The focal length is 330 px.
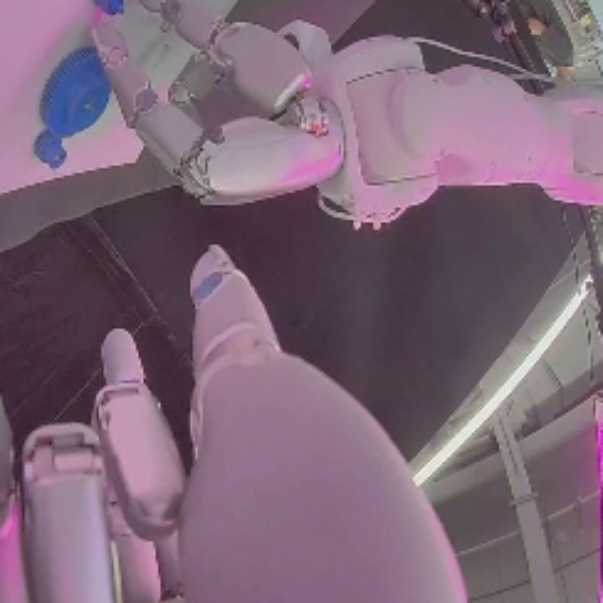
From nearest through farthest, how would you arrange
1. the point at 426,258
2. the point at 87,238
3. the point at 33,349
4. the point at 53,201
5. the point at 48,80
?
the point at 48,80 → the point at 53,201 → the point at 33,349 → the point at 87,238 → the point at 426,258

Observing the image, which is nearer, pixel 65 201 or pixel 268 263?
pixel 65 201

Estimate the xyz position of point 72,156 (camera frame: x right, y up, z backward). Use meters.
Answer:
(-0.198, 0.118, -0.253)

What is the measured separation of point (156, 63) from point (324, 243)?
70.4cm

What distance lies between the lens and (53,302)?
2.127ft

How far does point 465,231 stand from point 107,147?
966mm

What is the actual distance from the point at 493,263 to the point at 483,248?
0.193 ft

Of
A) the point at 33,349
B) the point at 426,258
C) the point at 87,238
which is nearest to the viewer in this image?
the point at 33,349

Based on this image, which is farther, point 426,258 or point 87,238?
point 426,258

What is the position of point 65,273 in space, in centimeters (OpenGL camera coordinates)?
(-57.7, 8.4, -69.9)

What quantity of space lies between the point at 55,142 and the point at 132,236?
72.9cm

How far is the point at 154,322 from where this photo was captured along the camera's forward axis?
905 millimetres

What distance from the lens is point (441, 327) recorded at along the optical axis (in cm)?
107.4

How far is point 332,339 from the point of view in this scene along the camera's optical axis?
1033mm

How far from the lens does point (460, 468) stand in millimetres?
2690

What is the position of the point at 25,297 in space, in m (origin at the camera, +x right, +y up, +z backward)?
(-0.615, 0.039, -0.590)

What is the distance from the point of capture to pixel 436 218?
957 mm

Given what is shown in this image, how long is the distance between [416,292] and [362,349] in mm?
222

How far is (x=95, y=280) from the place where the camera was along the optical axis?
2.530ft

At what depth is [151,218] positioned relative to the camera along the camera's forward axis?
862 millimetres

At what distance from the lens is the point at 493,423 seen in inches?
102.04

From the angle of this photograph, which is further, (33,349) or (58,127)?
(33,349)

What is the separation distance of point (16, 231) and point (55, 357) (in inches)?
19.70
